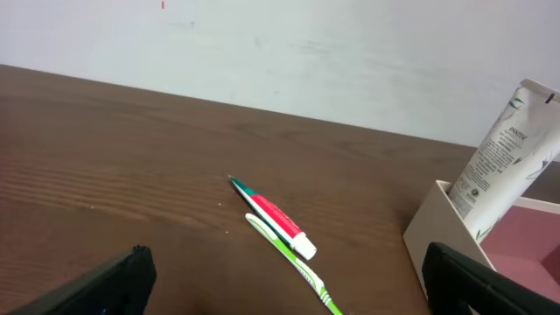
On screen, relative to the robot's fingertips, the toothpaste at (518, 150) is higher.
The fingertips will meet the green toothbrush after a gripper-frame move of 3.3cm to the right, 15.7cm down and 12.2cm forward.
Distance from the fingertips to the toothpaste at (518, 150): 26.1cm.
